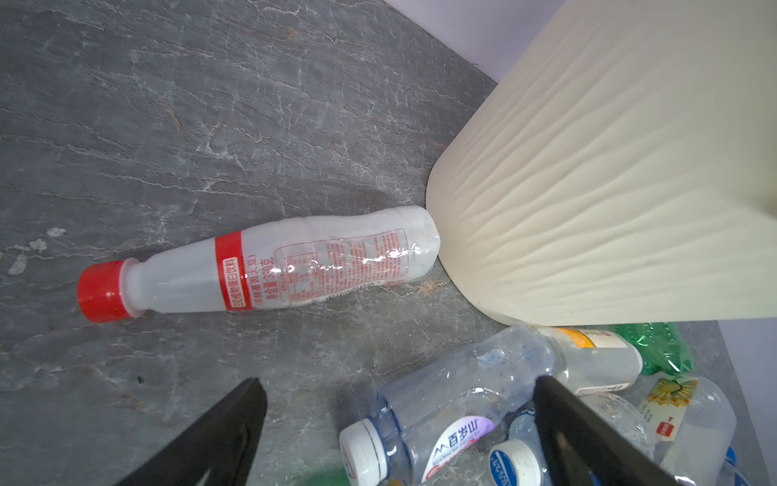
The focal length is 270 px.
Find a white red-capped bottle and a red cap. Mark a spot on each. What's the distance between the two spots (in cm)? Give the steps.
White red-capped bottle: pixel (295, 260), depth ≈ 16.4 cm
Red cap: pixel (101, 302), depth ≈ 13.8 cm
Gap across the image ≈ 9.2 cm
Depth gap = 16.4 - 13.8 = 2.6 cm
Total distance = √(gap across the image² + depth gap²) = √(9.2² + 2.6²) = 9.6 cm
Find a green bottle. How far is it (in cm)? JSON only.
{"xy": [665, 351], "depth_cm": 32.5}
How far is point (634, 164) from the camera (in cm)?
12.9
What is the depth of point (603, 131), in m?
0.136
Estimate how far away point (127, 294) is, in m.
0.143
